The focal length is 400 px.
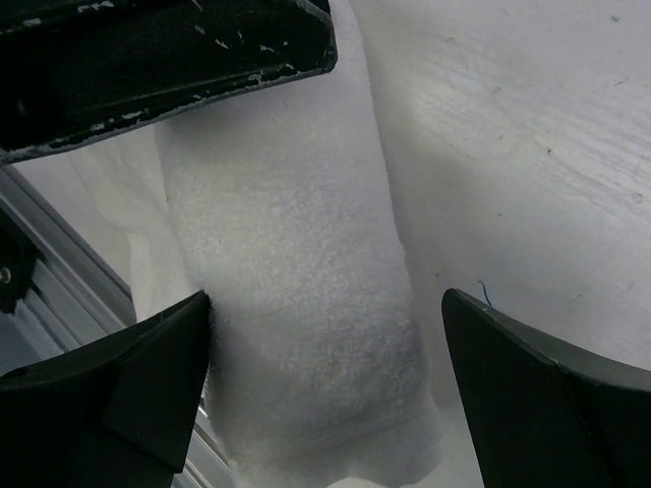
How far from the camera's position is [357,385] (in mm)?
132

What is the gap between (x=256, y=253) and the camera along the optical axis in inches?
5.21

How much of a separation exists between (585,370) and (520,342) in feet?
0.062

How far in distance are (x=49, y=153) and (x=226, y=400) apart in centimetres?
9.0

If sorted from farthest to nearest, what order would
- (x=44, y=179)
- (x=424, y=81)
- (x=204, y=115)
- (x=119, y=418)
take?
1. (x=44, y=179)
2. (x=424, y=81)
3. (x=204, y=115)
4. (x=119, y=418)

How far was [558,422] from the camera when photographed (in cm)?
7.3

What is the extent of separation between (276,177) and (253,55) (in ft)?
0.147

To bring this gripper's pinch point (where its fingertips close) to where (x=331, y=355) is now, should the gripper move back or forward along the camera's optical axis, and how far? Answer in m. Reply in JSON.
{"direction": "back", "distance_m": 0.018}

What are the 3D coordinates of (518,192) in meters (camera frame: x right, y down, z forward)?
(0.074, -0.023, 0.160)

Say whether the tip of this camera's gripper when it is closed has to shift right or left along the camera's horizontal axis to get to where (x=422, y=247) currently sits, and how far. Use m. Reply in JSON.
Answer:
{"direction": "right", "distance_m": 0.041}

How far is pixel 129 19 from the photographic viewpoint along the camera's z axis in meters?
0.087

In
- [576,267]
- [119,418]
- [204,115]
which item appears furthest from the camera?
[576,267]

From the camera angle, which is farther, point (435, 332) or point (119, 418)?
point (435, 332)

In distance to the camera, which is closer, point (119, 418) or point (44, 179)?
point (119, 418)

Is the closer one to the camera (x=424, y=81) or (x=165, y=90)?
(x=165, y=90)

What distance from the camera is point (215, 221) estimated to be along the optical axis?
0.442ft

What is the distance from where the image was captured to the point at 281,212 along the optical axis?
0.436 feet

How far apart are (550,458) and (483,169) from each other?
11.7cm

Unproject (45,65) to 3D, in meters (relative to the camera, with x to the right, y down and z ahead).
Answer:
(-0.063, -0.041, 0.087)

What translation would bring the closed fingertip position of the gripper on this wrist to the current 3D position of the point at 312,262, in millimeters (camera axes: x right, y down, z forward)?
(-5, -14, -17)

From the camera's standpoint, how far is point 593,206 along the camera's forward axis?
0.486ft

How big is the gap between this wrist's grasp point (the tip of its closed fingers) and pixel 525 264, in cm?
8.0

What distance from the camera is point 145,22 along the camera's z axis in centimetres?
8.7

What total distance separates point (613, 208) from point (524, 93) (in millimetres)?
55

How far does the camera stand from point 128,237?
27.1 centimetres

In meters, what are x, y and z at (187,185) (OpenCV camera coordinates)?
(-0.050, -0.022, 0.136)

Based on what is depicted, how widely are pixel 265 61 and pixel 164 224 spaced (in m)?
0.181
